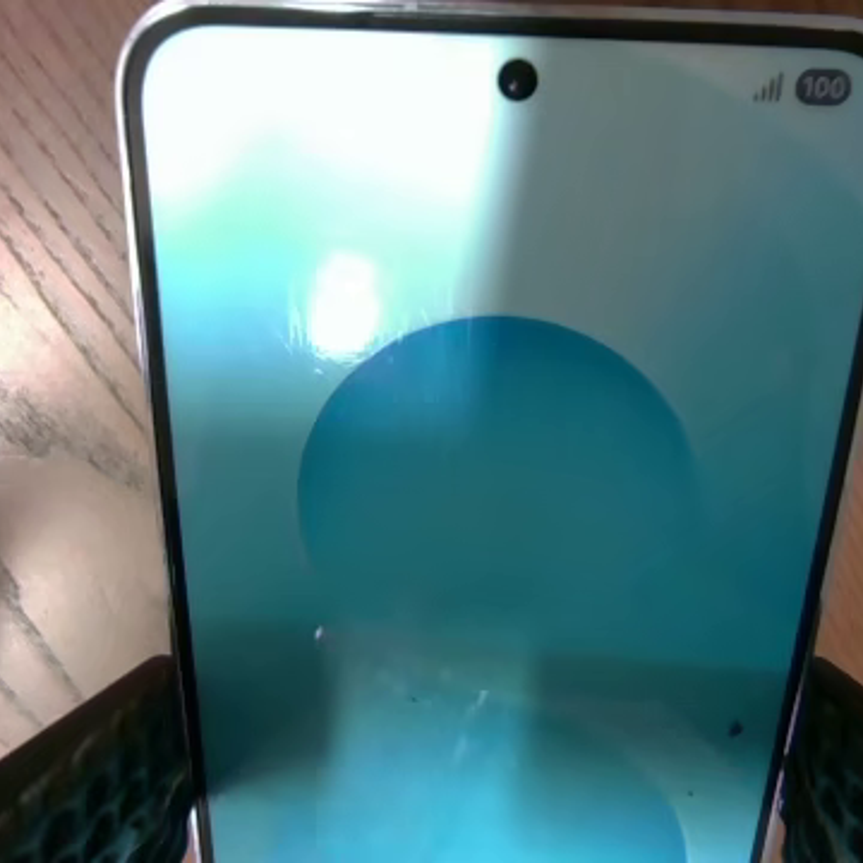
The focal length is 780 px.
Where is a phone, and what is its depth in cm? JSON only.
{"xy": [514, 226], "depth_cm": 7.0}
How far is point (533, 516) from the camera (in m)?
0.078
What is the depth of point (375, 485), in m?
0.078
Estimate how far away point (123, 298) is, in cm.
20.2
